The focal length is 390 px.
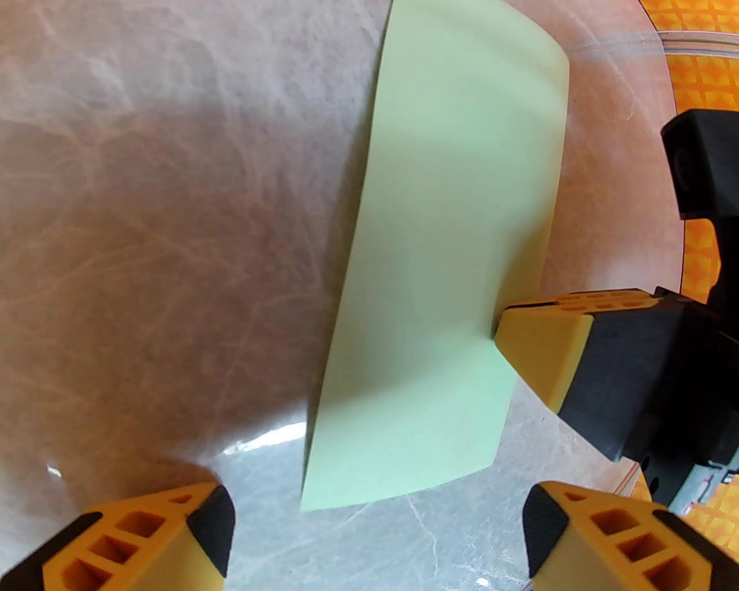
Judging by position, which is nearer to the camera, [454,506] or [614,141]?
[454,506]

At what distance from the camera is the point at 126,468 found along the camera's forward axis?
7.6 cm

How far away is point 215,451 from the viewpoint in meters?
0.090

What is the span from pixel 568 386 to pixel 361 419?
0.226ft

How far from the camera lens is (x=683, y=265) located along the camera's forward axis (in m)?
0.466

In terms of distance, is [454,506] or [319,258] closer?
[319,258]

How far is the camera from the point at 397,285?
0.114 meters

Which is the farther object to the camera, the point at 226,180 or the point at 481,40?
the point at 481,40

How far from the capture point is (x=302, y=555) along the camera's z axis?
0.113m

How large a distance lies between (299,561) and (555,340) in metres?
0.116

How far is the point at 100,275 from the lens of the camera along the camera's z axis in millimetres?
68

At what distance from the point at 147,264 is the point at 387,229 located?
0.065 meters

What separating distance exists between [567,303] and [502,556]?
0.628 feet

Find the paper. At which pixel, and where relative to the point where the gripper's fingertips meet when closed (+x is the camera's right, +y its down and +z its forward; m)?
(439, 277), offset (0.029, -0.056, 0.031)

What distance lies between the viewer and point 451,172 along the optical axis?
11.8cm

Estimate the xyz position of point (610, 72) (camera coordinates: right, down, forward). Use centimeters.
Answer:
(17.9, -17.3, 19.4)

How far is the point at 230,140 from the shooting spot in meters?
0.079

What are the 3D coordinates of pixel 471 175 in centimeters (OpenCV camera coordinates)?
(3.6, -4.5, 12.4)
